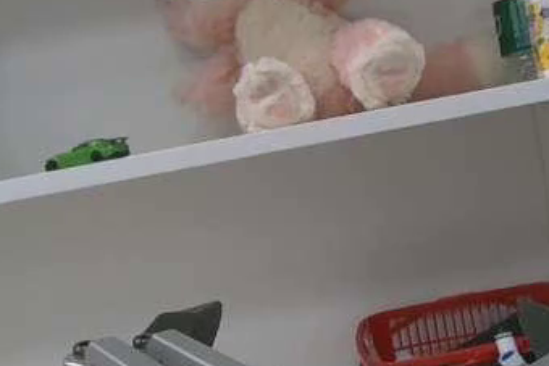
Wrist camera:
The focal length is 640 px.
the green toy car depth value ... 58.6 centimeters
